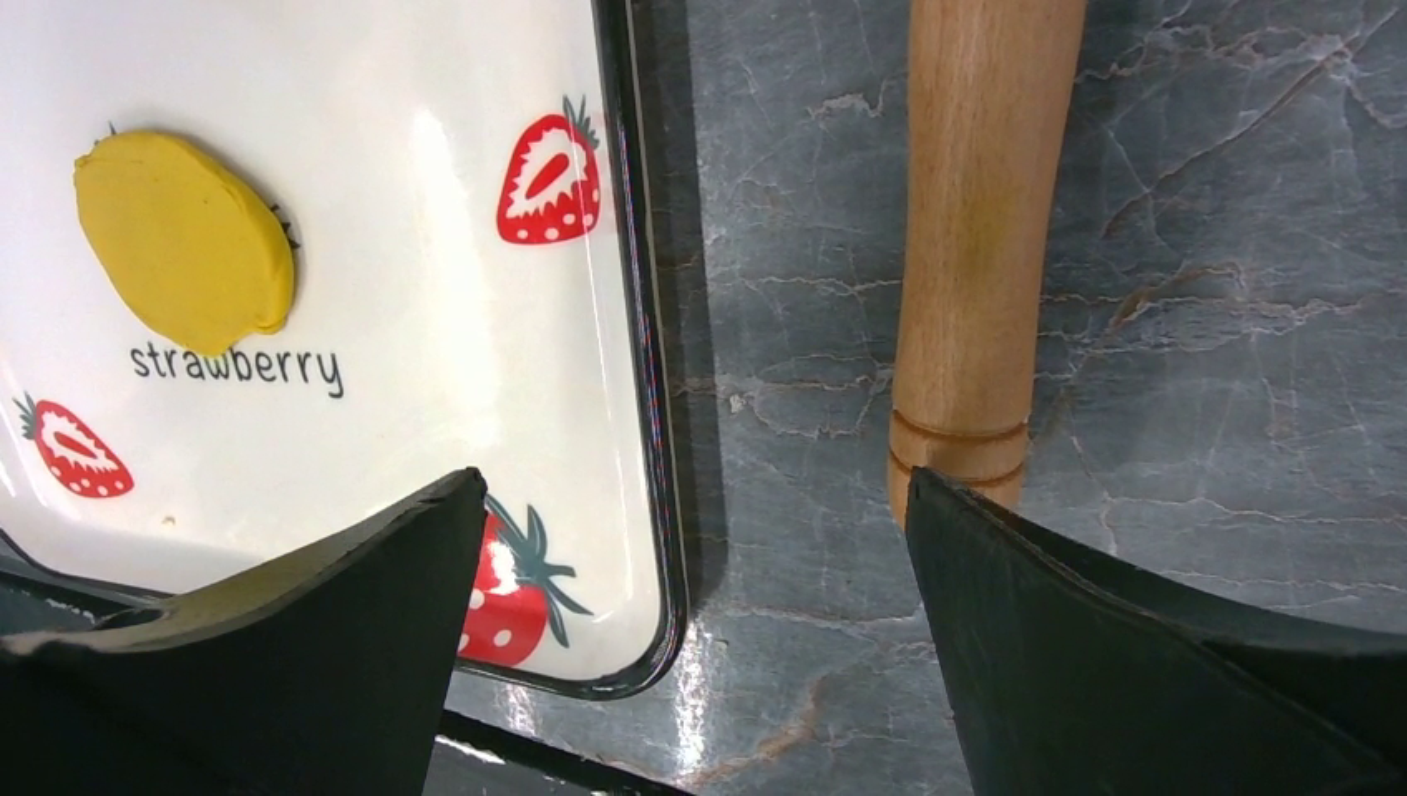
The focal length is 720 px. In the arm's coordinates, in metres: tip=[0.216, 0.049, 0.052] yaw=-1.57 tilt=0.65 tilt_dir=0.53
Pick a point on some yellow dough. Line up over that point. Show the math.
Yellow dough: pixel (183, 231)
Spot straight below the gripper: (759, 409)
Gap right in the image: about -0.194 m
Gap up in the image: about 0.042 m
Image right, in the arm's axes = (cos(yaw), sin(yaw)) = (cos(-1.57), sin(-1.57)) = (0.001, -1.000)
Image up, in the arm's axes = (-sin(yaw), cos(yaw)) = (1.000, 0.001)
Move = gap right * image right + gap up * image up = -0.194 * (0.001, -1.000) + 0.042 * (1.000, 0.001) = (0.042, 0.194) m
New position = tip + move = (0.216, 0.049) + (0.042, 0.194) = (0.258, 0.243) m
Distance to move = sqrt(0.042^2 + 0.194^2) = 0.198 m
Lined up already (within 0.02 m)? 0.198 >= 0.02, so no
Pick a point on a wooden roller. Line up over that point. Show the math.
Wooden roller: pixel (994, 48)
Spot straight below the gripper: (759, 409)
Gap right in the image: about 0.048 m
Gap up in the image: about 0.082 m
Image right, in the arm's axes = (cos(yaw), sin(yaw)) = (cos(-1.57), sin(-1.57)) = (0.001, -1.000)
Image up, in the arm's axes = (-sin(yaw), cos(yaw)) = (1.000, 0.001)
Move = gap right * image right + gap up * image up = 0.048 * (0.001, -1.000) + 0.082 * (1.000, 0.001) = (0.082, -0.048) m
New position = tip + move = (0.216, 0.049) + (0.082, -0.048) = (0.298, 0.001) m
Distance to move = sqrt(0.082^2 + (-0.048)^2) = 0.095 m
Lined up already (within 0.02 m)? 0.095 >= 0.02, so no
